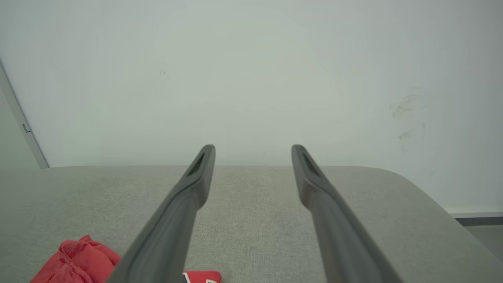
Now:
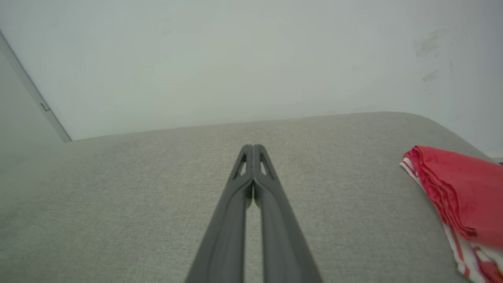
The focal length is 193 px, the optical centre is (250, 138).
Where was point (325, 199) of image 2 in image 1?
[303, 267]
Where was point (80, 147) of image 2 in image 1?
[56, 179]
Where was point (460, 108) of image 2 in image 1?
[433, 165]
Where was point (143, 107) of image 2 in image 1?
[129, 139]
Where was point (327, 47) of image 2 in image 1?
[312, 102]
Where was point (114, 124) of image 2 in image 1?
[96, 152]
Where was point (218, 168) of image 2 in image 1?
[198, 221]
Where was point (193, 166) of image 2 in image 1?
hidden
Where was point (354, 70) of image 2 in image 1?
[336, 124]
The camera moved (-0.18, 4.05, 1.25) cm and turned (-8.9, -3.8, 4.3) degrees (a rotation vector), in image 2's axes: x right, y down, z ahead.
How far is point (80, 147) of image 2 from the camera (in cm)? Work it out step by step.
Same point in image 1: (56, 179)
Lens distortion: too large to triangulate
Depth: about 53.9 cm
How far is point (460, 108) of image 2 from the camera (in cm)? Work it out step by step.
Same point in image 1: (433, 165)
Lens distortion: too large to triangulate
Depth: about 55.3 cm
